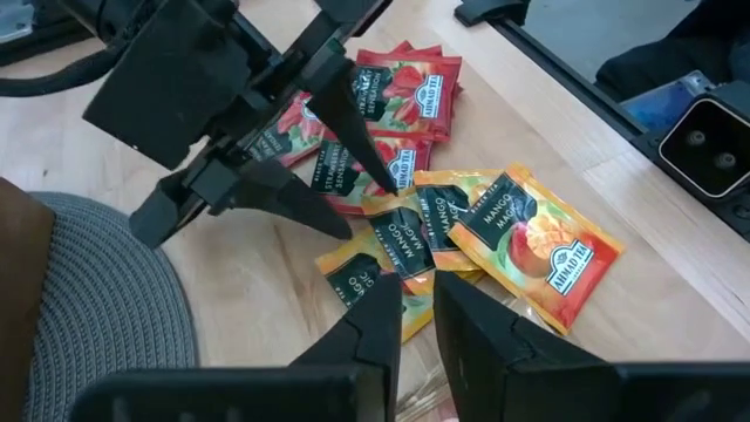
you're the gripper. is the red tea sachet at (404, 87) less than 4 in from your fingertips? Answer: no
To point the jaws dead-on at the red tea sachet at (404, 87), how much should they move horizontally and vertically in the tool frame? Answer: 0.3 in to the right, 1.9 in up
